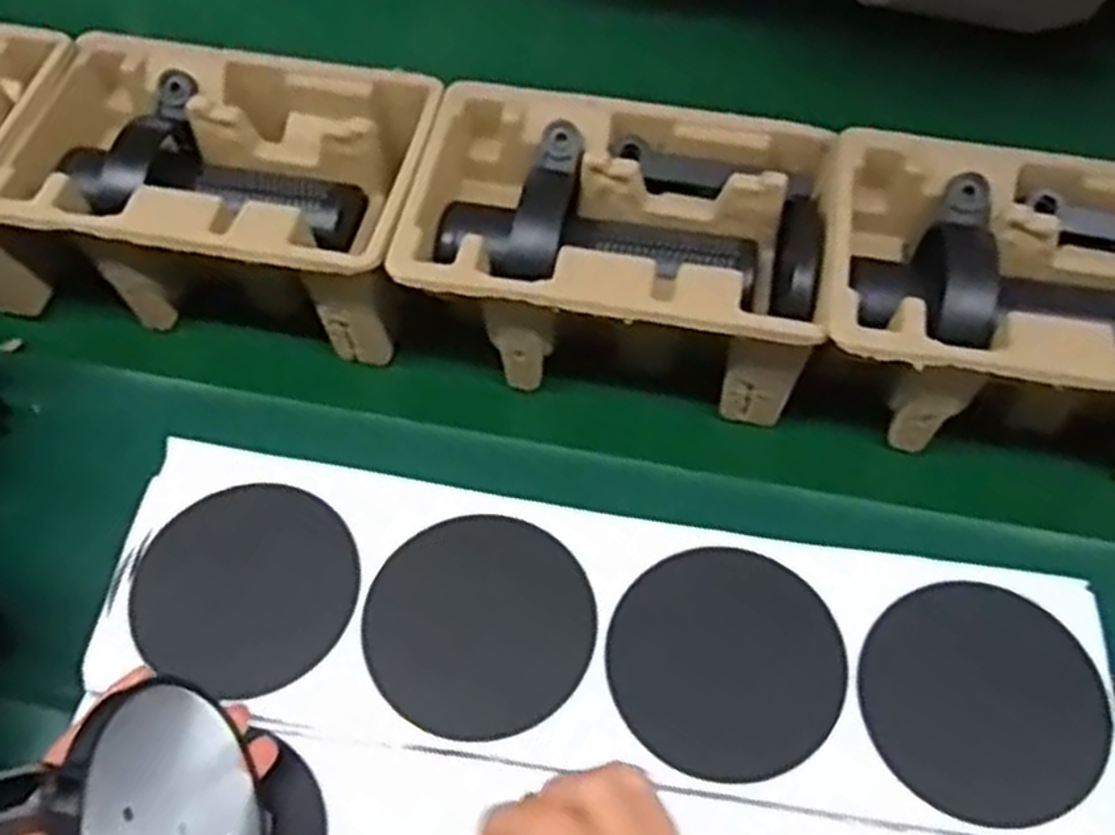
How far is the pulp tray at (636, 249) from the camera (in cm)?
58.8
